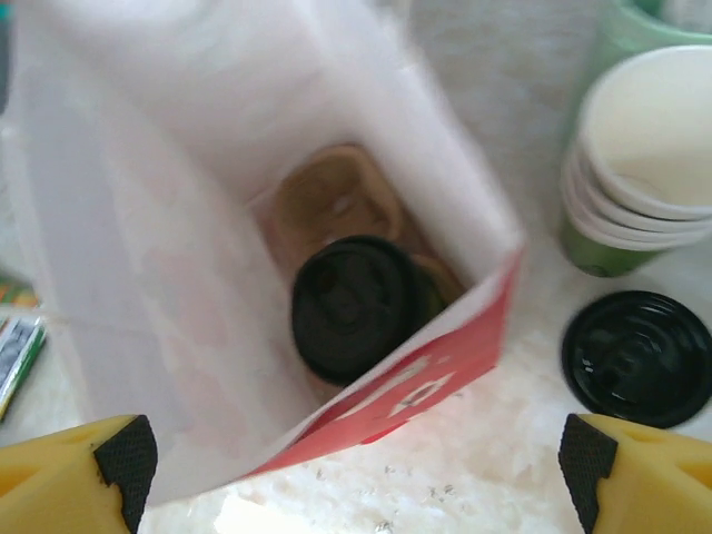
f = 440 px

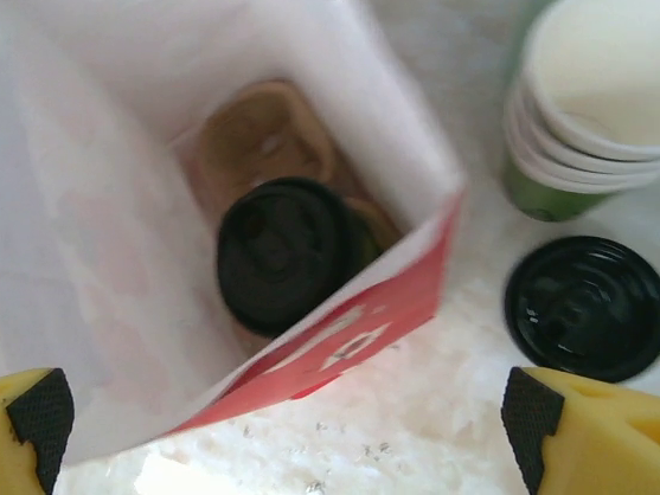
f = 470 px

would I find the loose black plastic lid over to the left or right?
right

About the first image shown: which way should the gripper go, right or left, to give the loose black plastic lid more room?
left

